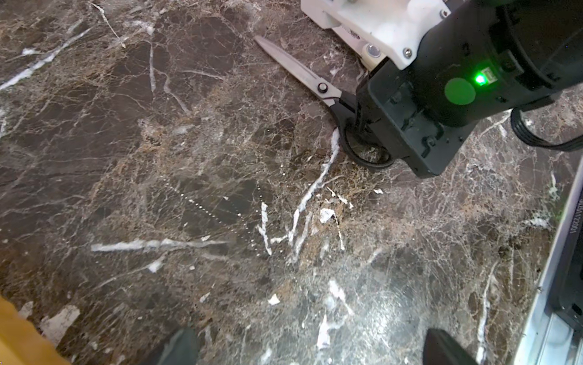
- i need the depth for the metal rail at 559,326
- about 24 centimetres
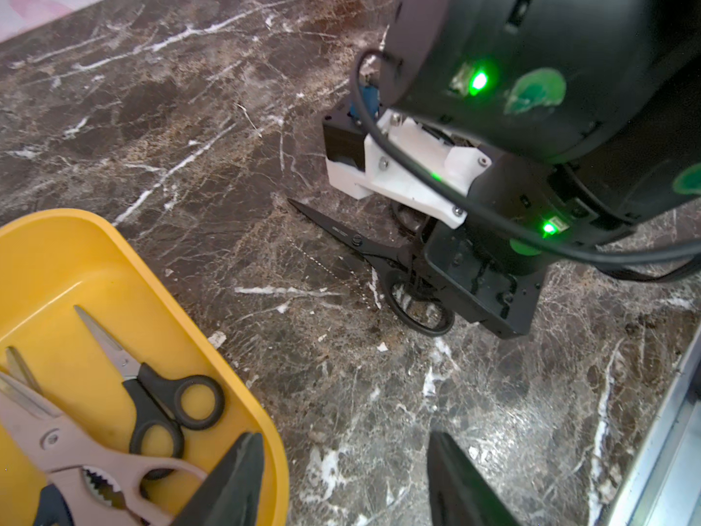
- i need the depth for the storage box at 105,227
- about 21 centimetres
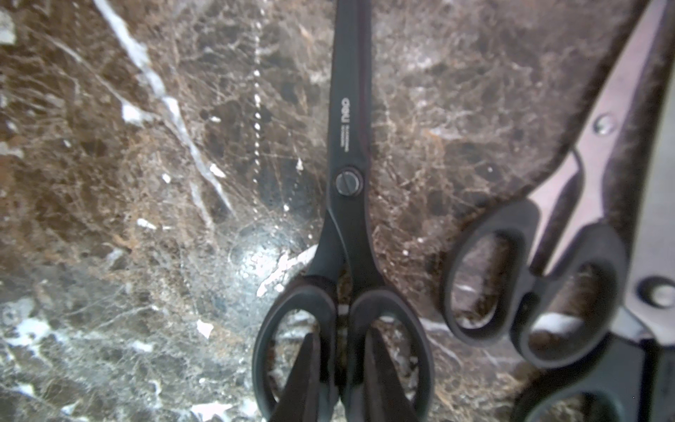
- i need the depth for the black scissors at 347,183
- about 8 centimetres
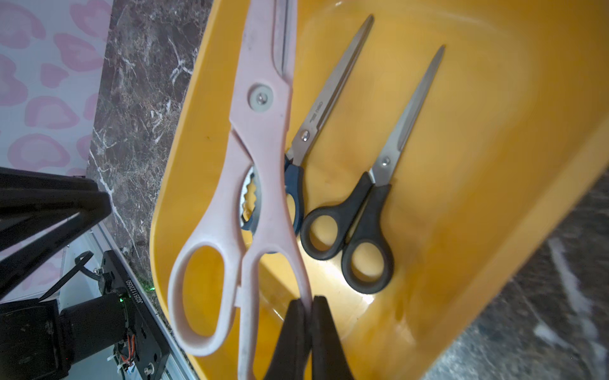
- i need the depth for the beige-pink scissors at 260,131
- about 9 centimetres
